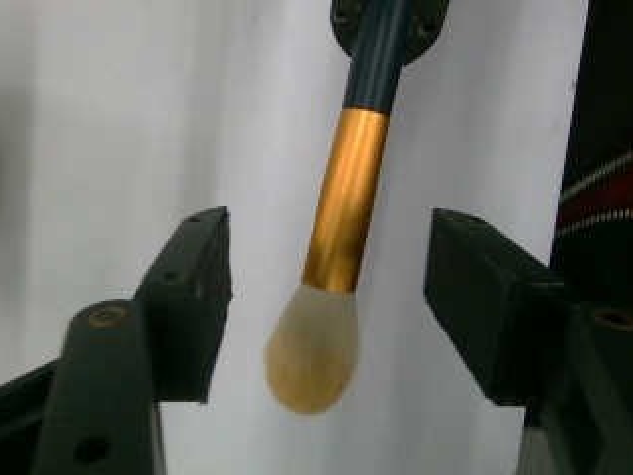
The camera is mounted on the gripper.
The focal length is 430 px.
**Question:** What distance separates the spot at pixel (463,268) from the camera, in m?
**Answer:** 0.093 meters

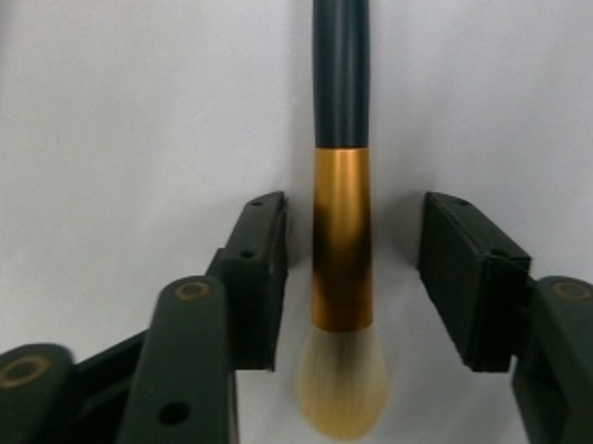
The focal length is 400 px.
**Question:** What distance separates the makeup brush at pixel (341,241) from the camera, in m?
**Answer:** 0.088 meters

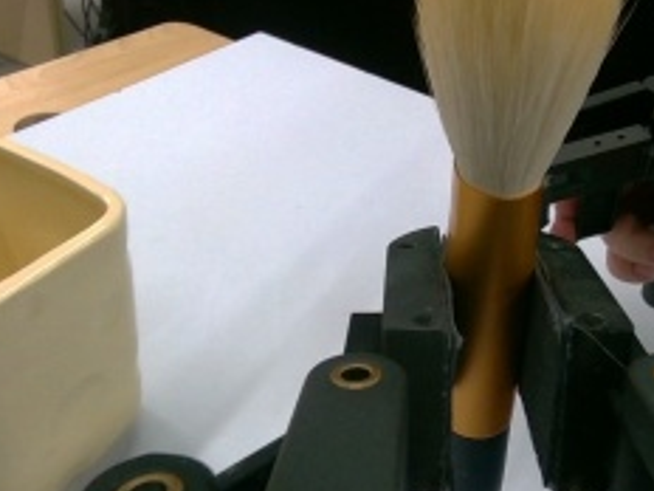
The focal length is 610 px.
**Question:** What distance separates the brush at pixel (494,263) from the camera, in m?
**Answer:** 0.090 meters

